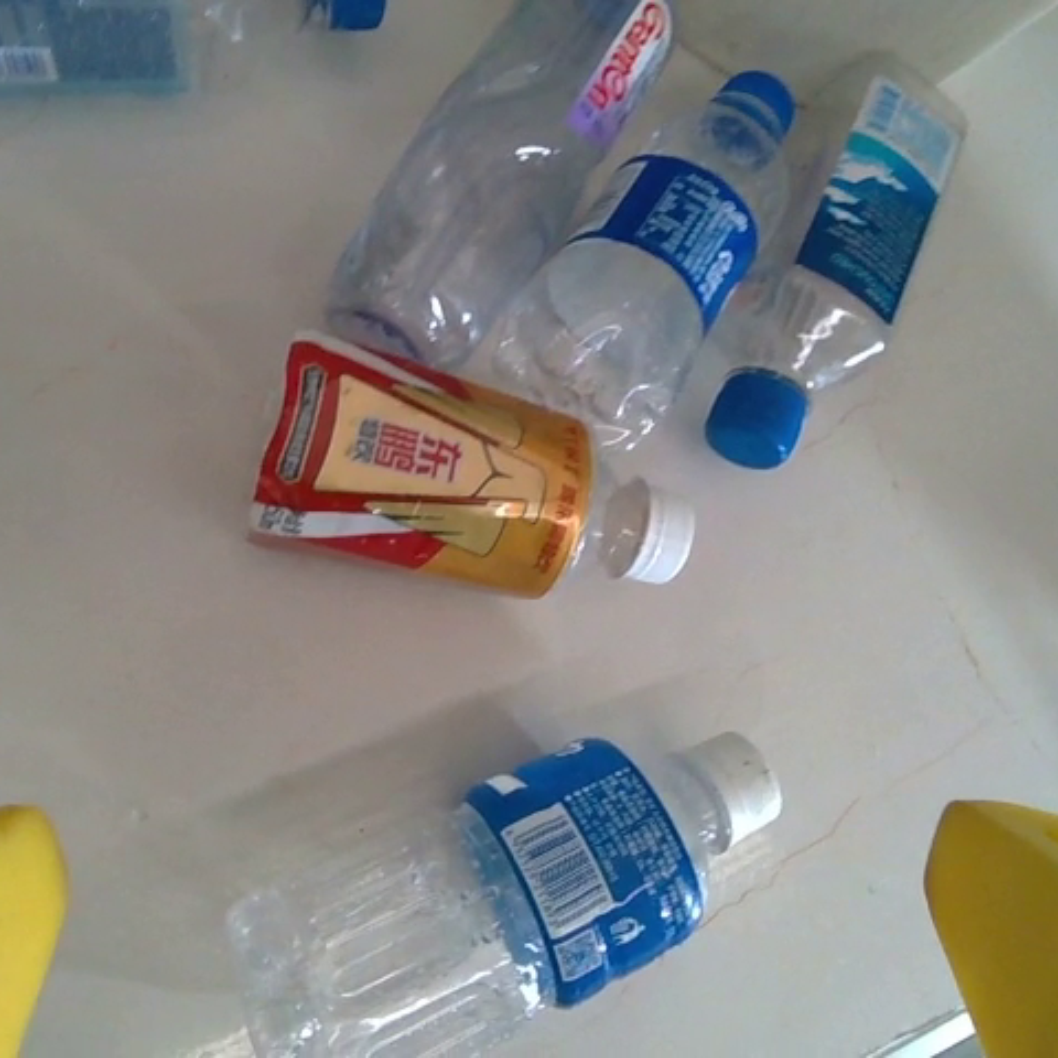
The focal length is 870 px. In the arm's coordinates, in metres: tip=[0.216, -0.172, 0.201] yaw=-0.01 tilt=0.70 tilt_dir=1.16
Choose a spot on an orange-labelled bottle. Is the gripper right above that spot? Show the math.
Orange-labelled bottle: at (430, 474)
Spot straight below the gripper: (310, 747)
Offset right in the picture: about 0.023 m
Offset up in the picture: about 0.073 m
Picture right, in the arm's axes = (cos(yaw), sin(yaw)) = (cos(-0.01), sin(-0.01)) = (1.000, -0.010)
Picture up, in the arm's axes = (-sin(yaw), cos(yaw)) = (0.010, 1.000)
Move = offset right * picture right + offset up * picture up = 0.023 * (1.000, -0.010) + 0.073 * (0.010, 1.000) = (0.024, 0.073) m
New position = tip + move = (0.216, -0.172) + (0.024, 0.073) = (0.240, -0.099) m
Distance to move = sqrt(0.024^2 + 0.073^2) = 0.077 m
Lined up (within 0.02 m)? 0.077 >= 0.02, so no
